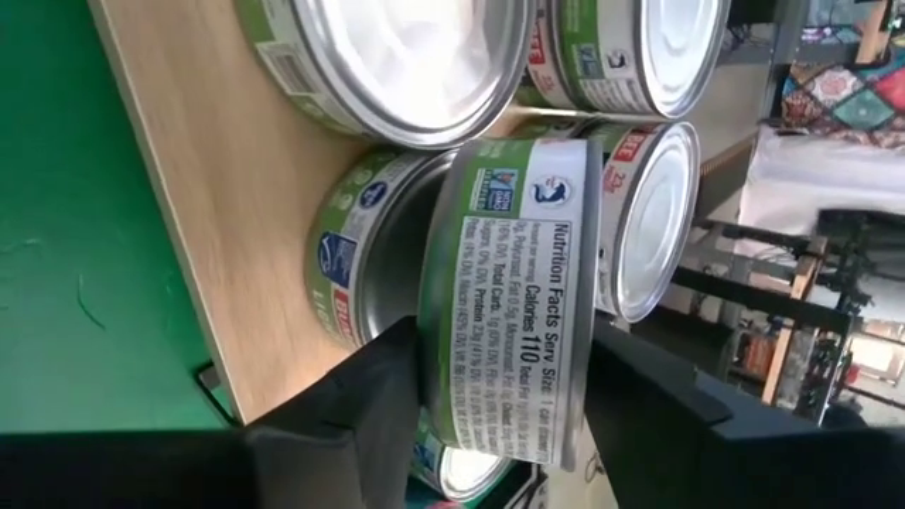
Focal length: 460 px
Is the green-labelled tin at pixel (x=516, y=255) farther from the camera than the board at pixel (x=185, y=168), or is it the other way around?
the board
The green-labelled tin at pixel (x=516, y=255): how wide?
3.4 cm
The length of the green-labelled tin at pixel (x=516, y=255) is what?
6.9 cm
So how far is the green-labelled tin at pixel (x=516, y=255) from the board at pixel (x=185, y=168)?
9.1 cm
